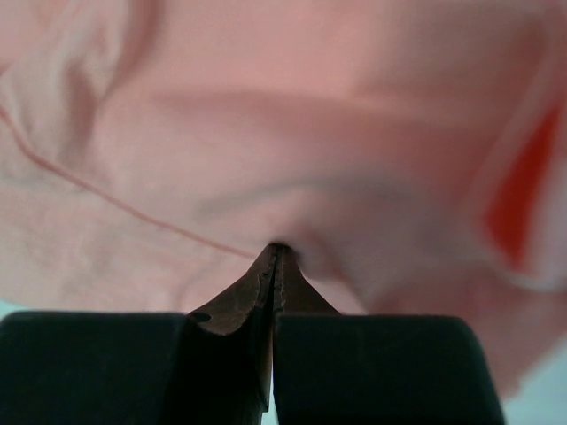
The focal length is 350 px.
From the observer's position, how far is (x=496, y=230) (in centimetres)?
13.6

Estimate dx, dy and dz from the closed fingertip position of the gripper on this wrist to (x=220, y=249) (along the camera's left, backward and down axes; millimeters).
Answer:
(26, -6, -1)

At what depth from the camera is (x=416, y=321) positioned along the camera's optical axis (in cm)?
3.4

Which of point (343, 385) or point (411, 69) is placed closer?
point (343, 385)

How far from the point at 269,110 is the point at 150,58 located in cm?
4.3

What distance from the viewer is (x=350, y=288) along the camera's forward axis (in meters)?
0.154

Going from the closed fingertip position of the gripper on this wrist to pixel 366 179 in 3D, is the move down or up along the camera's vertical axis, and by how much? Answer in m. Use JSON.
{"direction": "up", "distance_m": 0.030}

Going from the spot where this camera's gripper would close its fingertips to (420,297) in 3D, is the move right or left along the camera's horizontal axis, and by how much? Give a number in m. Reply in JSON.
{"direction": "right", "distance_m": 0.064}

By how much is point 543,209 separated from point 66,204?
7.65 inches

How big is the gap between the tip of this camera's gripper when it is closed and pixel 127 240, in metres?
0.071

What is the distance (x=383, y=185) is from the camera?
128mm

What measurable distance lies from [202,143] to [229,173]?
0.014 metres

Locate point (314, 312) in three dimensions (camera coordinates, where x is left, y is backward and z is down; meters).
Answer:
(-0.005, -0.079, 0.023)

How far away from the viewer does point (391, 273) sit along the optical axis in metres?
0.149

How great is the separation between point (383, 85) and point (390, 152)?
0.023m

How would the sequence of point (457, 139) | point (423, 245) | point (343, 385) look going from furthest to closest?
point (423, 245)
point (457, 139)
point (343, 385)

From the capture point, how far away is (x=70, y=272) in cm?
16.5

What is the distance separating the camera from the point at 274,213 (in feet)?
0.450

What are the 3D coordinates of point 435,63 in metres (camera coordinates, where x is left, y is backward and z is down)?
(-0.045, -0.109, -0.046)

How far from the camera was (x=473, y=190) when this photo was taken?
129mm

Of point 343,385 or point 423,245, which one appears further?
point 423,245

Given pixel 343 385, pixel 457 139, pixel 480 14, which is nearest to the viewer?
pixel 343 385

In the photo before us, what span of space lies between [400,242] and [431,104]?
0.180 feet

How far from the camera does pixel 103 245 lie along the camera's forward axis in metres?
0.160

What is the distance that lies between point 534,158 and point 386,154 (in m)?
0.051

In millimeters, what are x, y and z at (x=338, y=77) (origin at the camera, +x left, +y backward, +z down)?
(-16, -114, -44)
